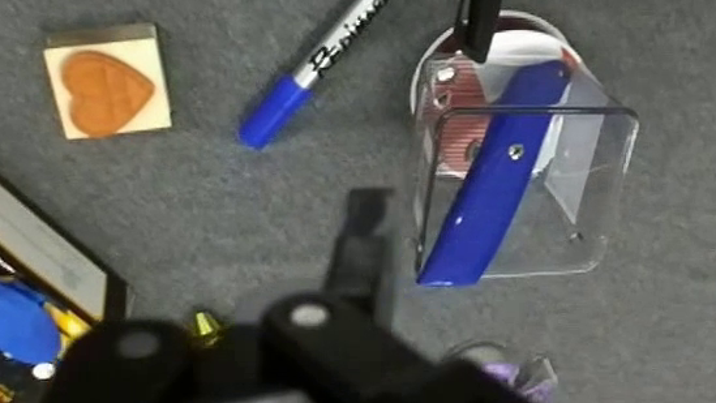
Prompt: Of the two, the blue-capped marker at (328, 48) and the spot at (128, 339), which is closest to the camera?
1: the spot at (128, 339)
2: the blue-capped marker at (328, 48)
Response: 1

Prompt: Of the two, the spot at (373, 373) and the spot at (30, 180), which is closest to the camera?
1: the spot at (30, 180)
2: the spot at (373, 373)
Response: 2

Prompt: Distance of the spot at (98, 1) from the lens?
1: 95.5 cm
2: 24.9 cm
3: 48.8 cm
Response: 3

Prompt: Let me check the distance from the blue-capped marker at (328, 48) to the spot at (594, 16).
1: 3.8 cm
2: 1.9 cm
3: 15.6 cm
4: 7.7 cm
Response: 3

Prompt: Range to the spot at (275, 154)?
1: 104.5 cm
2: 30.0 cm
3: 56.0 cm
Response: 3

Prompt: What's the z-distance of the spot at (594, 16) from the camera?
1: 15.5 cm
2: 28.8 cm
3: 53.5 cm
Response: 3

